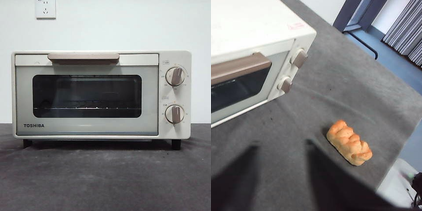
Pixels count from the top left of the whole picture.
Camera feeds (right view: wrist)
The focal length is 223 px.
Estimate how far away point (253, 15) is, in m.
0.377
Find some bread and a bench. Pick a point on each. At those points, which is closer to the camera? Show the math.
Bread: pixel (349, 142), depth ~ 49.3 cm
Bench: pixel (319, 98), depth ~ 62.4 cm
Compare the depths: 49.3 < 62.4
Closer to the camera: bread
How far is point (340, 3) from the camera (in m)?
1.568
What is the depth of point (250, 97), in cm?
44.3
